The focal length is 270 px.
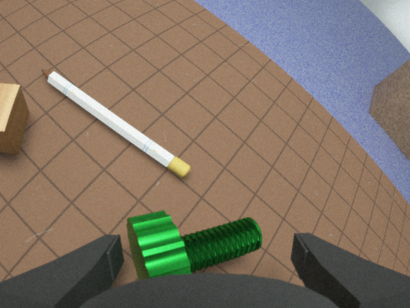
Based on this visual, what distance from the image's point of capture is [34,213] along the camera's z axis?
128mm

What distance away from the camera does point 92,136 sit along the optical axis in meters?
0.159

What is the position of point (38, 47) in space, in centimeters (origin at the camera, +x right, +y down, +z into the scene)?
(-12.5, -8.2, 16.9)

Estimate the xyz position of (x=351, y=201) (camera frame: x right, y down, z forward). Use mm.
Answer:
(129, 41, 214)

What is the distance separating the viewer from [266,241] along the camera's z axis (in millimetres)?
171

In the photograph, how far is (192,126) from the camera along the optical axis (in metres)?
0.187

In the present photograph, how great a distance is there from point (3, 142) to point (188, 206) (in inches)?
4.56

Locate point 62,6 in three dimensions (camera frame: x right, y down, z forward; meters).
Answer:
(-0.124, -0.130, 0.192)

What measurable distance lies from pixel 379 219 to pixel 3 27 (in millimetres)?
376

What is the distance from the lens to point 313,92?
66.48 inches

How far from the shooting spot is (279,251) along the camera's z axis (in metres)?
0.171

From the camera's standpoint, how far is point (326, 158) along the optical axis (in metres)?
0.222

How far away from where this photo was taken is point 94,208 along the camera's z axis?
0.142 m

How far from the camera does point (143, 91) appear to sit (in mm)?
185

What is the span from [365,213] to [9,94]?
0.933 feet
